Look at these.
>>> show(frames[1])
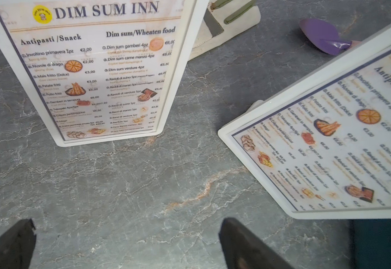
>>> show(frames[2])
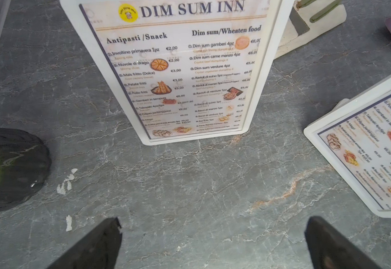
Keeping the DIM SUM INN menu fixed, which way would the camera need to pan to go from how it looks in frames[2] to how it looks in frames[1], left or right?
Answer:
right
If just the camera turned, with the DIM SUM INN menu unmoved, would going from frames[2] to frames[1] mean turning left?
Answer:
no
